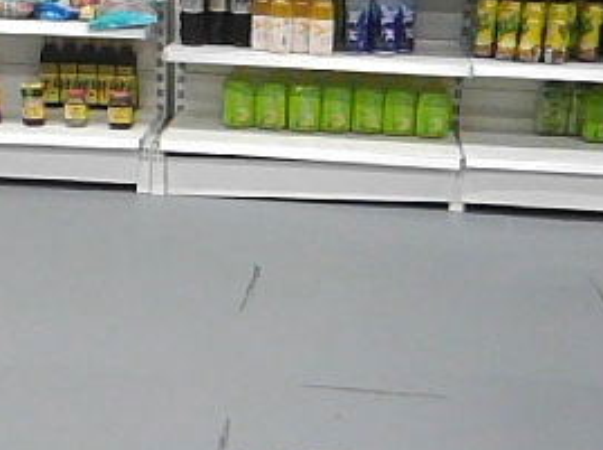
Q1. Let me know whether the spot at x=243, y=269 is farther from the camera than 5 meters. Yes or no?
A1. No.

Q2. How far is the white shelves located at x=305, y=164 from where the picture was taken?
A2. Roughly 3.21 meters.

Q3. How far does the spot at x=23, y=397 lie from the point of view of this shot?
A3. Roughly 2.06 meters.

